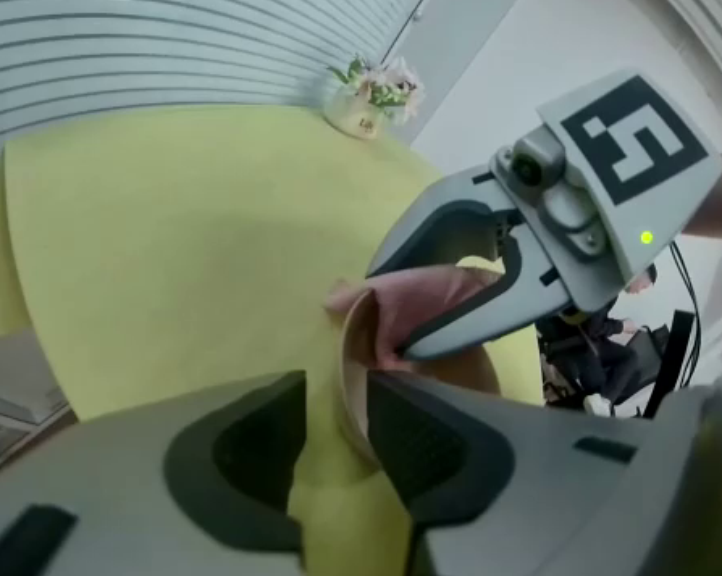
Tell me: the point at (448, 105) or the point at (309, 152), which is nearer the camera?
The point at (309, 152).
Find any cloth. Give the pixel, then the depth in mm.
(412, 299), 150 mm
